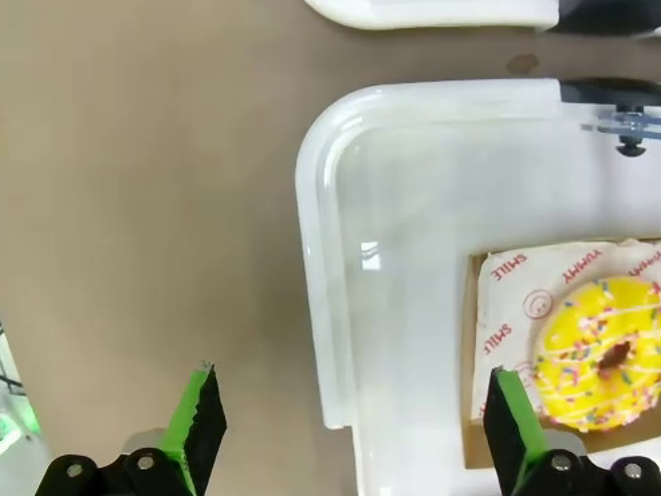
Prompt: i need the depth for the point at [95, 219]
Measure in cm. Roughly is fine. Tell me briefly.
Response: The point at [95, 219] is at a depth of 27cm.

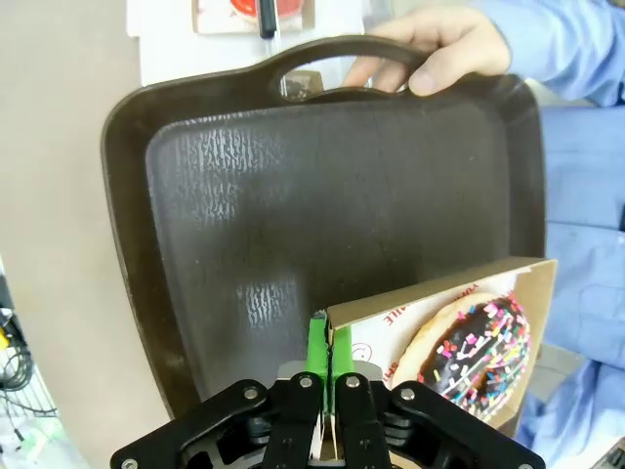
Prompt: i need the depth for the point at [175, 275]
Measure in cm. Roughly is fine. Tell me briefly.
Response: The point at [175, 275] is at a depth of 19cm.

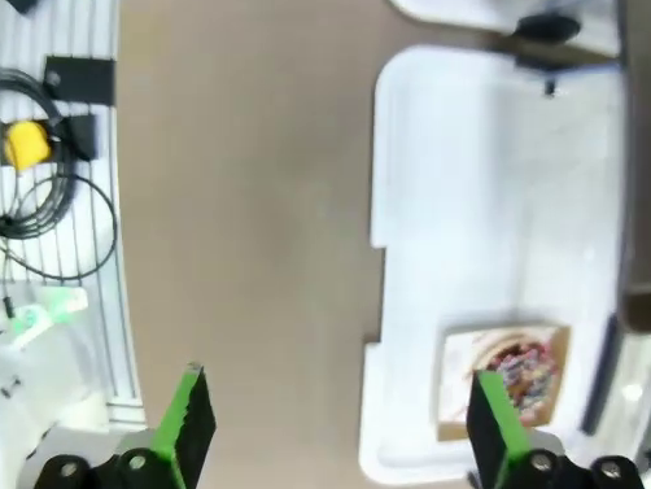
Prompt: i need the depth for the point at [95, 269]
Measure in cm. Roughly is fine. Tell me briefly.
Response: The point at [95, 269] is at a depth of 58cm.

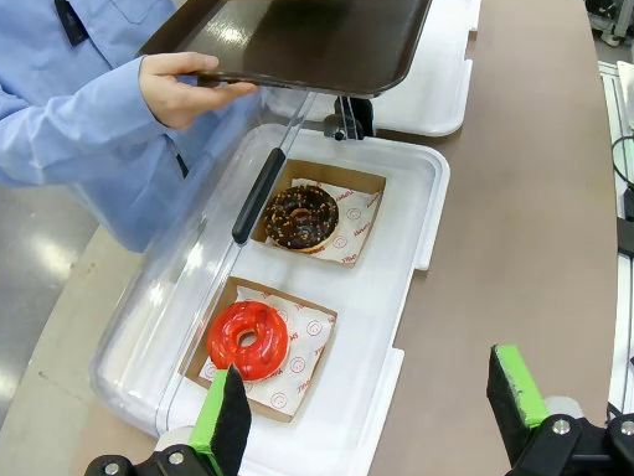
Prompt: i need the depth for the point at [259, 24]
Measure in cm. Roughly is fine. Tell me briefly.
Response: The point at [259, 24] is at a depth of 46cm.

